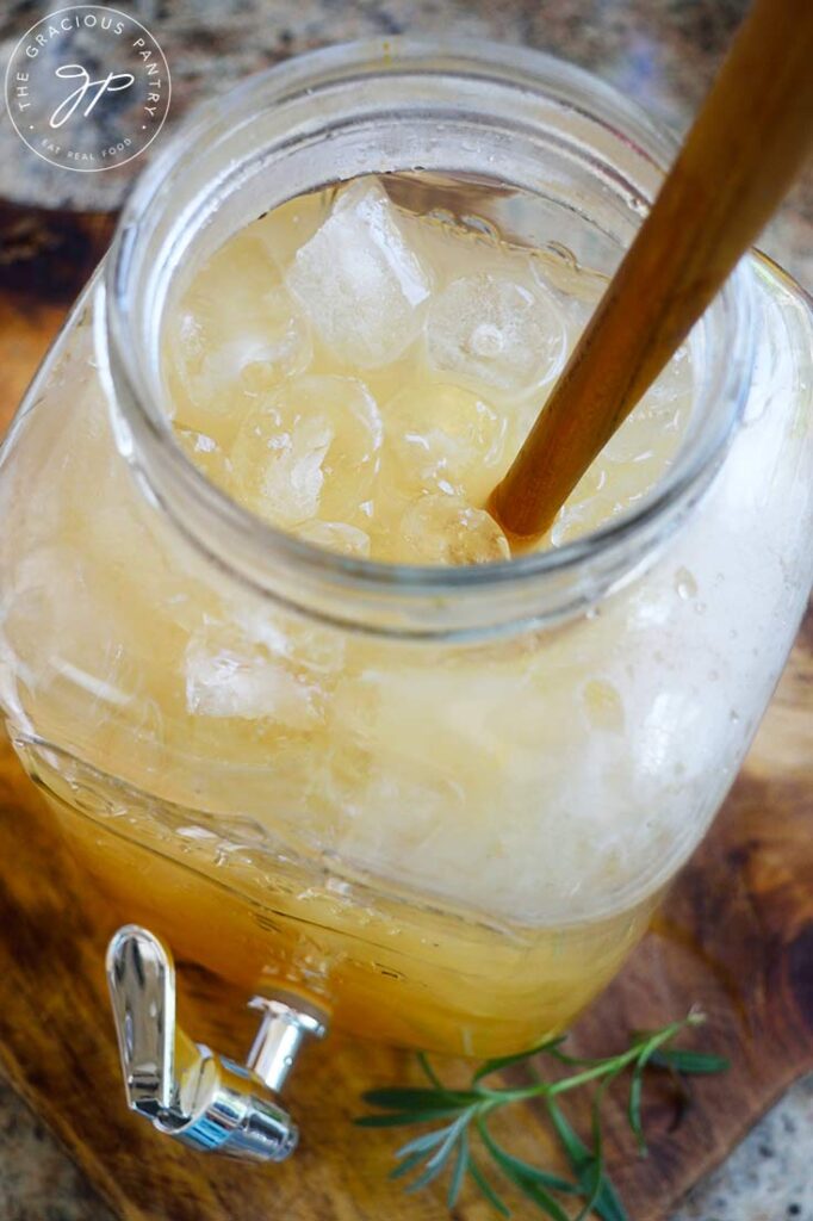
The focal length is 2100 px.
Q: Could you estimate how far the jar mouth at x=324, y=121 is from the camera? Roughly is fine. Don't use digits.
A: thirty-eight centimetres
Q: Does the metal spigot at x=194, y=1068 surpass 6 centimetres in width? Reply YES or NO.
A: NO
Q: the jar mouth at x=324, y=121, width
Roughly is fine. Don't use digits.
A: eleven centimetres
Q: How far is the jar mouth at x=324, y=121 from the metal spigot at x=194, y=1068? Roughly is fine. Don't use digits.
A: eighteen centimetres
